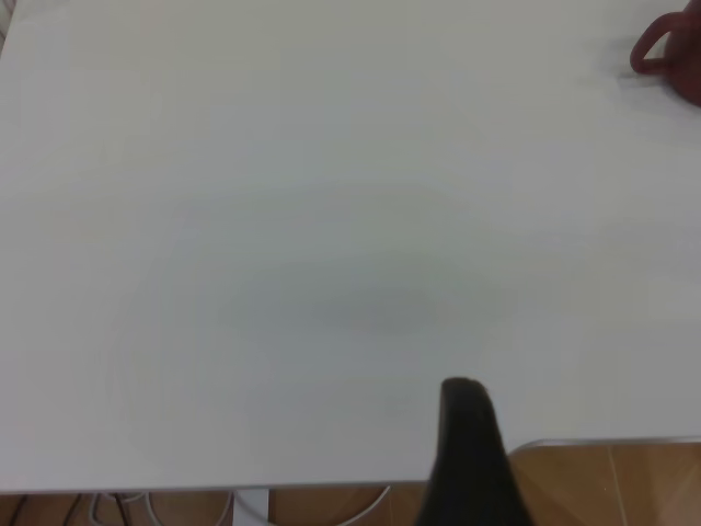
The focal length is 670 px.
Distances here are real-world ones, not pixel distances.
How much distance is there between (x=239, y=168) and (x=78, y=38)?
0.700ft

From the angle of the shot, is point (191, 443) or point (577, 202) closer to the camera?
point (191, 443)

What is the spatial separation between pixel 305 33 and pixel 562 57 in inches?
9.13

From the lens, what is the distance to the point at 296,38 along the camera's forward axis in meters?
0.616

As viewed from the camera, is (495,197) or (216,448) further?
(495,197)

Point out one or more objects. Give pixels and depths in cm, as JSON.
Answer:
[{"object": "wooden floor", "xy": [613, 487], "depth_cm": 101.5}, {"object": "red cup", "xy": [670, 56], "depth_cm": 57.0}]

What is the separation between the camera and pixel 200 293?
1.681ft

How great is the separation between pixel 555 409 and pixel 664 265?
0.144 m

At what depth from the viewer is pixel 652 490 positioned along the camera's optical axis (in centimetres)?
101.9

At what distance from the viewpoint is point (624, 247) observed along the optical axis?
0.519m

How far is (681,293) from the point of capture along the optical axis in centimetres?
50.1

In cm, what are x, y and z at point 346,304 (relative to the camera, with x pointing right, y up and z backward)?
(-0.9, -2.5, -50.5)

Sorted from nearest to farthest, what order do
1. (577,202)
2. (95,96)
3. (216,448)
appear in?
(216,448), (577,202), (95,96)

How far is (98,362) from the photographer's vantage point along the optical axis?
49.2cm

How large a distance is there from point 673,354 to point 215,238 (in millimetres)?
351

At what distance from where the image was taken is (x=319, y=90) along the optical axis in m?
0.591

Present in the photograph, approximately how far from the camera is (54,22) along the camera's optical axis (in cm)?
63.3

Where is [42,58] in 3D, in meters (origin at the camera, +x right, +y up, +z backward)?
(-0.286, 0.193, -0.614)
